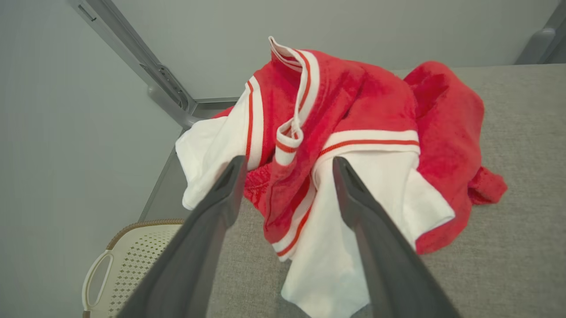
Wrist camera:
The distance from the camera to the cream perforated basket at x=132, y=260 is 53 cm.
The distance from the post at x=132, y=57 to the cream perforated basket at x=132, y=260 is 52 cm.
Of the post at x=132, y=57 and the garment at x=353, y=132, the more remote from the camera is the post.
Relative to the camera, the spot at pixel x=46, y=214 sits at a depth of 39 cm.
Looking at the spot at pixel x=330, y=96 and the spot at pixel x=111, y=197, the one further back is the spot at pixel x=111, y=197.
